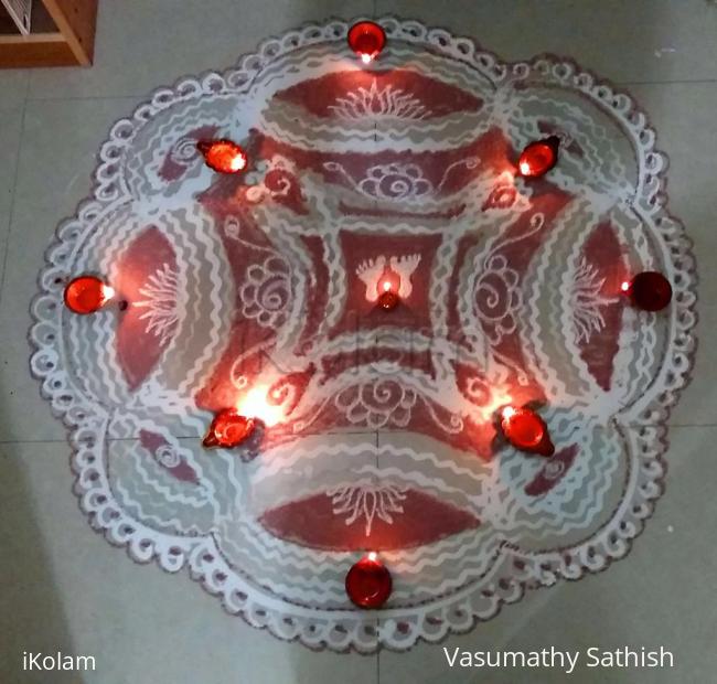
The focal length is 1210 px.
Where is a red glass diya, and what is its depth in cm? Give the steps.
Pixel: (368, 583)
Endpoints: (368, 607), (370, 553)
Apparent size = sqrt((370 - 368)^2 + (607 - 553)^2) = 54 px
Real size: about 8.0 cm
Distance from the camera = focal length * real size / apparent size = 1210 * 8.0 / 54 = 179.3 cm
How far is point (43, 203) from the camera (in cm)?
198.8
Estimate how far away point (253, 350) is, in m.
1.908
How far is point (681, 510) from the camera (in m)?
1.828
